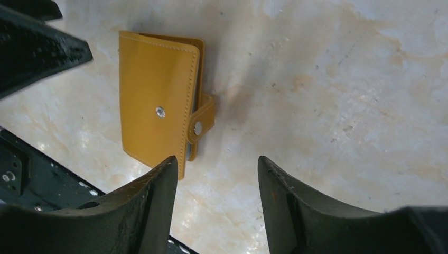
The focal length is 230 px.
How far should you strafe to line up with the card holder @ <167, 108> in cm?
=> 3.8 centimeters left
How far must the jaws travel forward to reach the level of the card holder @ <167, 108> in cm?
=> 4.1 centimeters
